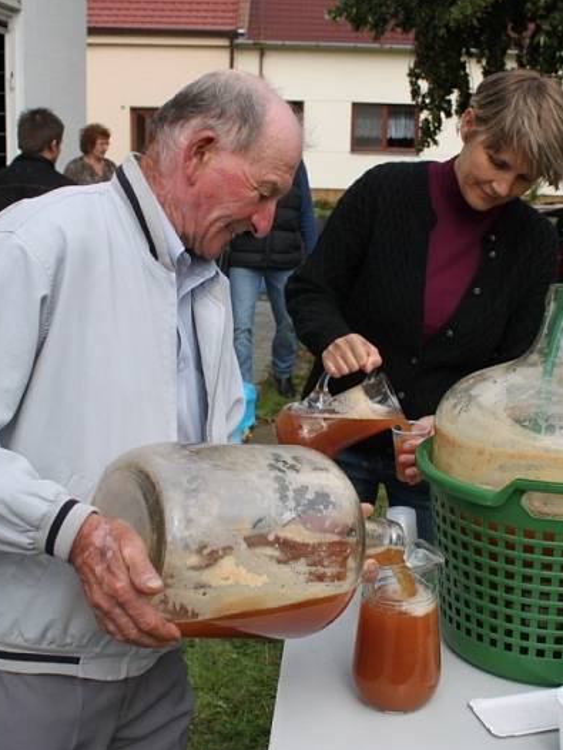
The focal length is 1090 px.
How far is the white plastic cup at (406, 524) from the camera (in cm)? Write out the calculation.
Edge pixels: (388, 506), (414, 542)
Real size: about 8.3 cm
Size in pixels = sqrt((414 - 388)^2 + (542 - 506)^2) = 44 px
Distance from the camera = focal length * real size / size in pixels = 1090 * 8.3 / 44 = 205.6 cm
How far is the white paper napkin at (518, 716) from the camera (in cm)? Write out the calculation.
Edge pixels: (468, 705), (556, 693)
Real size: about 13.3 cm
Size in pixels = sqrt((556 - 468)^2 + (705 - 693)^2) = 89 px
Distance from the camera = focal length * real size / size in pixels = 1090 * 13.3 / 89 = 162.9 cm
